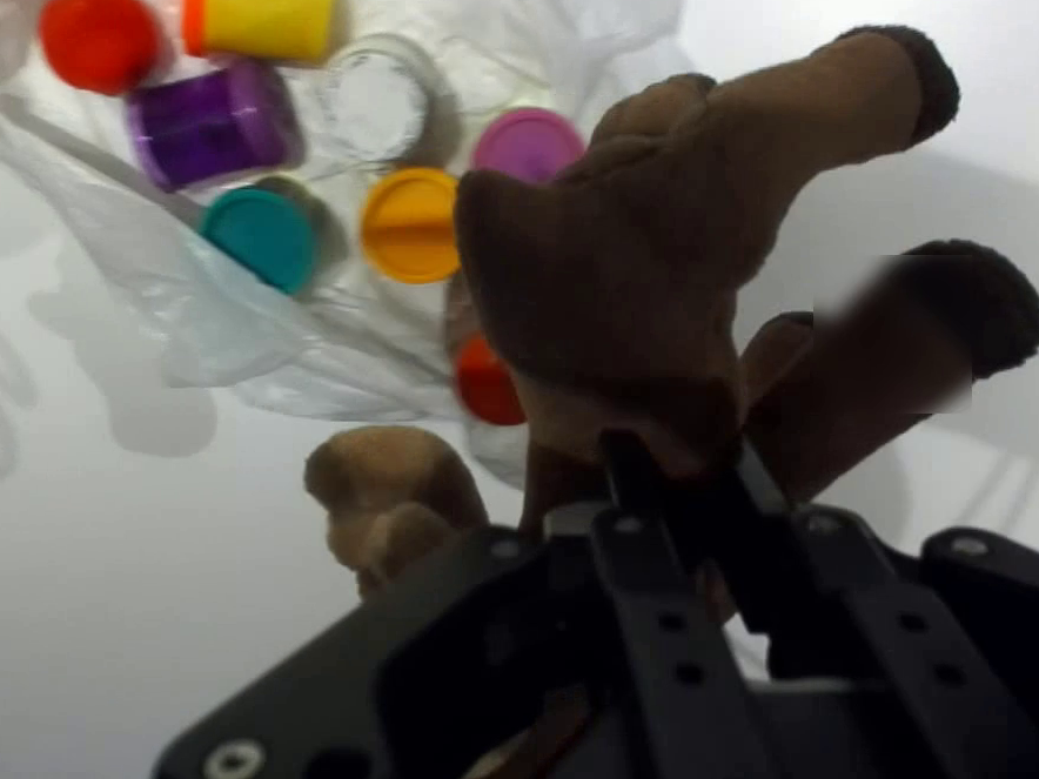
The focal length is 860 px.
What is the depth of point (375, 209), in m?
0.372
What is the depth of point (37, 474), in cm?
47.7
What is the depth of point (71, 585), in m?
0.511
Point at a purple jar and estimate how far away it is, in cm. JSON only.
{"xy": [207, 122], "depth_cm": 36.6}
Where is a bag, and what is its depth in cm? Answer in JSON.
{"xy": [542, 19], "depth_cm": 34.7}
